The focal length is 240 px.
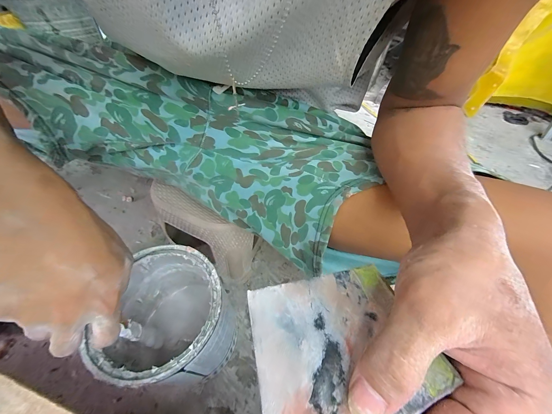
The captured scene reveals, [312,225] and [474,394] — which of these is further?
[312,225]

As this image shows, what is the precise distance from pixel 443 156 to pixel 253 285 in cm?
43.4

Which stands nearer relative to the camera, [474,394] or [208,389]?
[474,394]

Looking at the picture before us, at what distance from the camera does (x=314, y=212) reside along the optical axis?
0.306 metres

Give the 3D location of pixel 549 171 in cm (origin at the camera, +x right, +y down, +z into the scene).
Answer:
(93.7, -12.2, 81.2)

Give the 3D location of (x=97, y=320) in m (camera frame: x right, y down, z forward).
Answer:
(-0.160, 0.102, 0.213)

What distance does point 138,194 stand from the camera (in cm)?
67.1

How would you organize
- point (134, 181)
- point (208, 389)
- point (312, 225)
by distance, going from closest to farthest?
1. point (312, 225)
2. point (208, 389)
3. point (134, 181)

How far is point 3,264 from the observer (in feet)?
0.572

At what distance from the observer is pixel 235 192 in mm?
349

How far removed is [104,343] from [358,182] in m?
0.312

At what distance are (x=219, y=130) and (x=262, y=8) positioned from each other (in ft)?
0.575

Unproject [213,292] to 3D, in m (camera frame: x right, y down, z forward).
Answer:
(-0.083, 0.113, 0.313)

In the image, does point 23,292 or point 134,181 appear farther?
point 134,181

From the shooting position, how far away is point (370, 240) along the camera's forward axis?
0.973ft

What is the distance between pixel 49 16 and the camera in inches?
41.02

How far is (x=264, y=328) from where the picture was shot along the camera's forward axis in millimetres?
165

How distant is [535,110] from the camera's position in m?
1.034

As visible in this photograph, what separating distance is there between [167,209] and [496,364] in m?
0.442

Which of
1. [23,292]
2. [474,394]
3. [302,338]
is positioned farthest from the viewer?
[23,292]

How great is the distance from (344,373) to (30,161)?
26.5 cm

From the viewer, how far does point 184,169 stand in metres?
0.349

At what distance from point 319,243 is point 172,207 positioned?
276 millimetres
